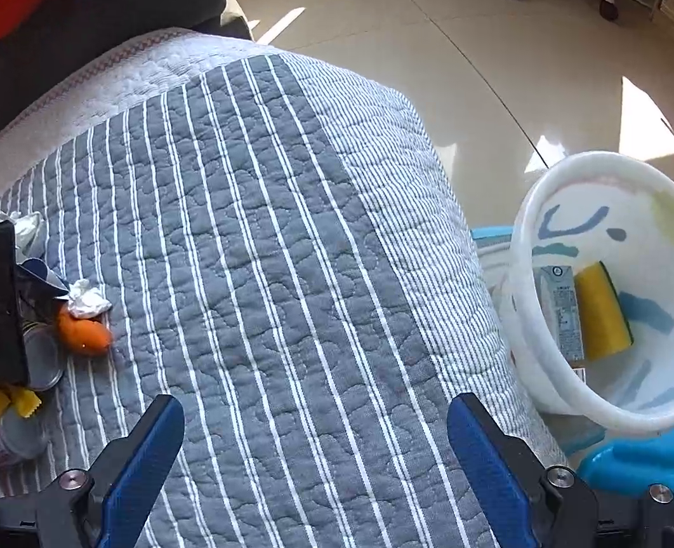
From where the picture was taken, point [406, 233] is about 0.253 m away.
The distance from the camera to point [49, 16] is 0.306 m.
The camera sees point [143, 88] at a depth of 0.337 m.
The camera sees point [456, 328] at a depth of 0.226 m.
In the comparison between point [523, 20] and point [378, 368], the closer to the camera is point [378, 368].
